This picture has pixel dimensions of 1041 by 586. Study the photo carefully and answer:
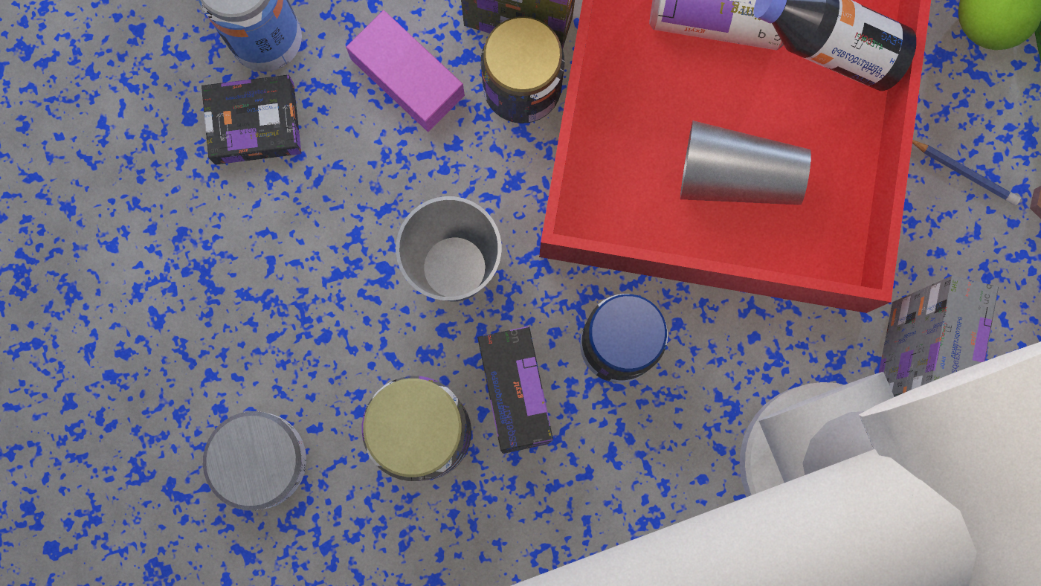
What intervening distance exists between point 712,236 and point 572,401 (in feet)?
0.646

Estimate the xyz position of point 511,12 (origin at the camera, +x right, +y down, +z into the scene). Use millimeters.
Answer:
(-8, -245, 1096)

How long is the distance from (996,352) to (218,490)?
69.9 centimetres

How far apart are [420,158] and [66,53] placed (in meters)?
0.344

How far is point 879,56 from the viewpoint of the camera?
3.508ft

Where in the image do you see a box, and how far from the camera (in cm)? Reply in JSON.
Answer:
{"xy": [515, 390], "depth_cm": 94.8}

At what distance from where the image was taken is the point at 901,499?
0.544 meters

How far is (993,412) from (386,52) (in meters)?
0.732

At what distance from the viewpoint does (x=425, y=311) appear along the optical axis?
113.1cm

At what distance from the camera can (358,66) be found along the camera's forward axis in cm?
115.9

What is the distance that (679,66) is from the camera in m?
1.161

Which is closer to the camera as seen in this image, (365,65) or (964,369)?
(964,369)

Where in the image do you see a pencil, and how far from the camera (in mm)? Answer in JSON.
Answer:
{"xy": [968, 173], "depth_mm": 1142}

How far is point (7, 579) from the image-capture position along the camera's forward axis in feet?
3.599

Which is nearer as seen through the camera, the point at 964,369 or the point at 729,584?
the point at 729,584

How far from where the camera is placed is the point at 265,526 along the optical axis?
1.104m

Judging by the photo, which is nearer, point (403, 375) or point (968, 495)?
point (968, 495)

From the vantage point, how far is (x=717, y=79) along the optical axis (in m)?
1.159

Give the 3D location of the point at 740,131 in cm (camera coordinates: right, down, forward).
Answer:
(20.2, -14.9, 115.2)
